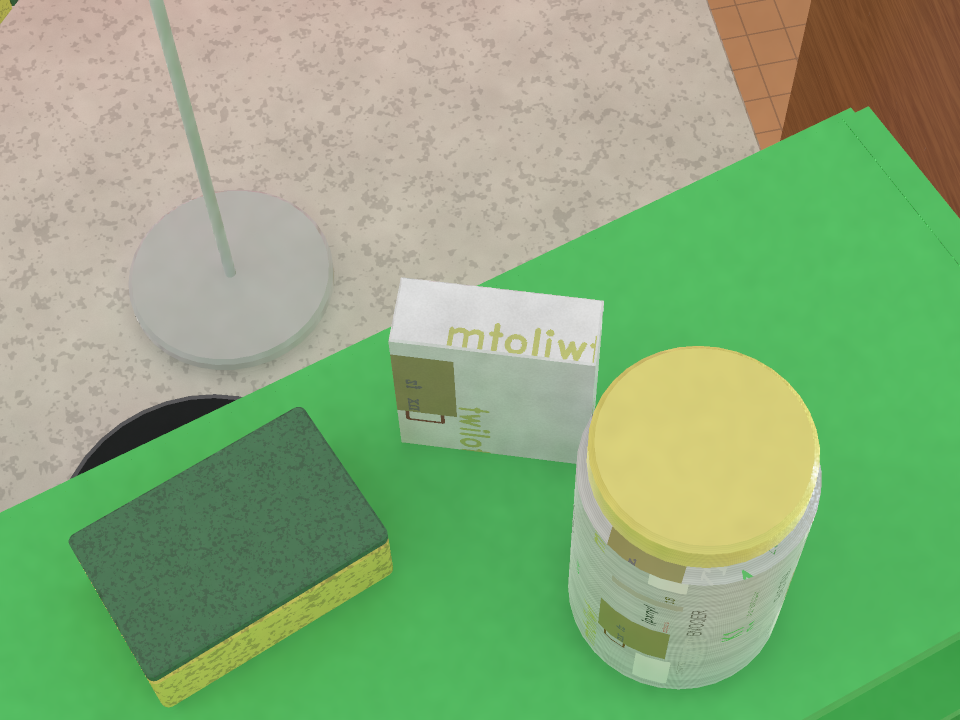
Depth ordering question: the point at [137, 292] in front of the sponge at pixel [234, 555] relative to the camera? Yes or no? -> no
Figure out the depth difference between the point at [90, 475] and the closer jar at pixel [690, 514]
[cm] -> 15.4
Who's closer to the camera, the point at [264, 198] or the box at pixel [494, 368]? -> box at pixel [494, 368]
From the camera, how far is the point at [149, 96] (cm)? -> 141.3
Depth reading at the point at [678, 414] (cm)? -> 56.6
